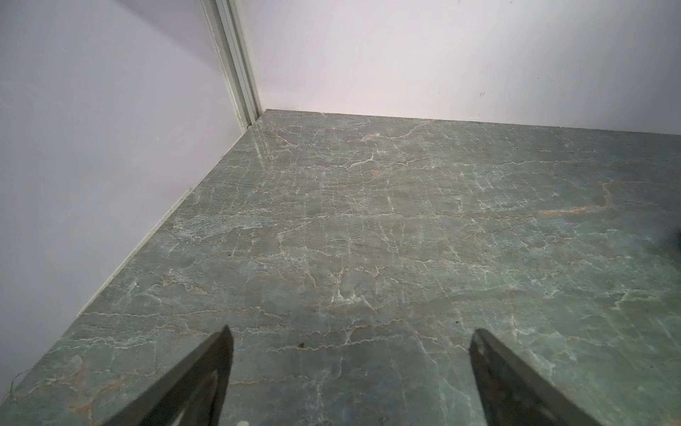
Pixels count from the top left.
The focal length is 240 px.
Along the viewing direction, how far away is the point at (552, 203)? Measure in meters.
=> 0.266 m or so.
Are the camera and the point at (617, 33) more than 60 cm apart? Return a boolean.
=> False
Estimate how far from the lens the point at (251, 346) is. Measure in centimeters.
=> 17.7 cm, roughly.
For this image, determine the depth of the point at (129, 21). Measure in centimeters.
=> Estimated at 25.5 cm.
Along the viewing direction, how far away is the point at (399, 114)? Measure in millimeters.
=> About 419 mm.
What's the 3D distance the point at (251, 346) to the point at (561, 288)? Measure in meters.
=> That's roughly 0.253 m.
